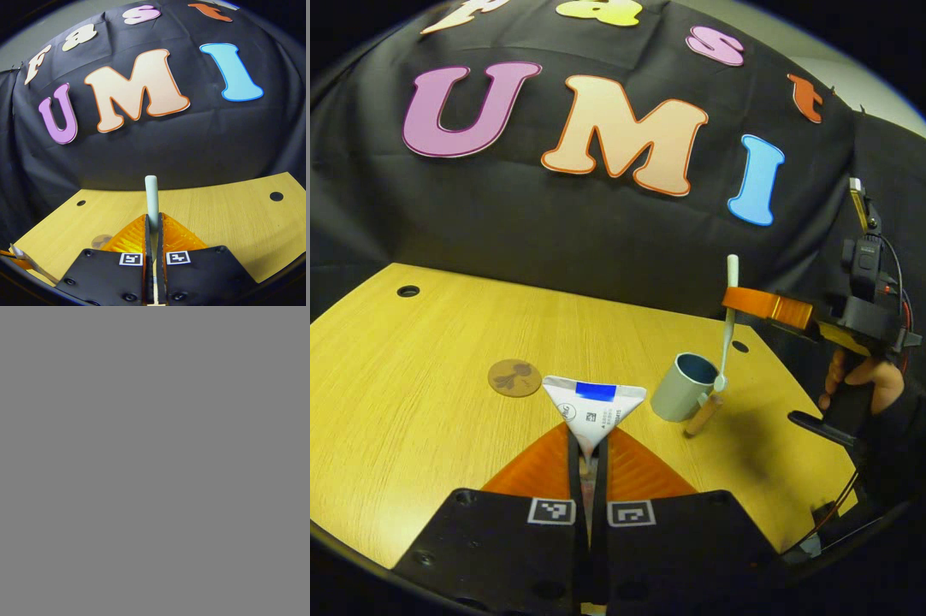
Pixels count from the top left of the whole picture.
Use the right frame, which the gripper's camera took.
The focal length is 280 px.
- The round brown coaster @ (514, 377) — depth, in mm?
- 386 millimetres
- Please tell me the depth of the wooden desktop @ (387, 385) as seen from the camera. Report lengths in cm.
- 27 centimetres
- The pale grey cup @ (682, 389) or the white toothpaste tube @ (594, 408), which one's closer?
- the white toothpaste tube
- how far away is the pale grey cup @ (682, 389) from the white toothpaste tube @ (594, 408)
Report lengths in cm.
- 27 centimetres
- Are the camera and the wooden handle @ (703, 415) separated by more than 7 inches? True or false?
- true
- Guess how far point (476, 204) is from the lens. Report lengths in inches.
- 20 inches
